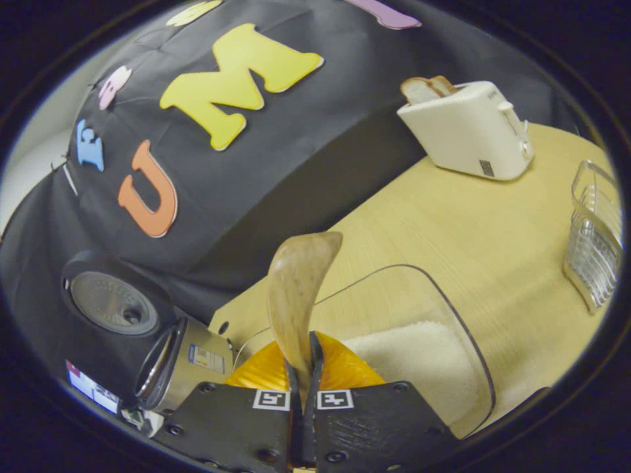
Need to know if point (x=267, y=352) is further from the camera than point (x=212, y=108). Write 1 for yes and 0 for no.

0

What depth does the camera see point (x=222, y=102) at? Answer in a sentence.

The camera is 0.388 m from point (x=222, y=102).

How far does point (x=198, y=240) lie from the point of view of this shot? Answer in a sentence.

Point (x=198, y=240) sits about 0.612 m away.

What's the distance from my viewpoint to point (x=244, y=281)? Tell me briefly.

Roughly 0.717 m from the viewpoint.

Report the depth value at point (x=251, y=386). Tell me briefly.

Roughly 0.071 m.

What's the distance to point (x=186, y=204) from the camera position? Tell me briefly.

0.550 m from the camera.

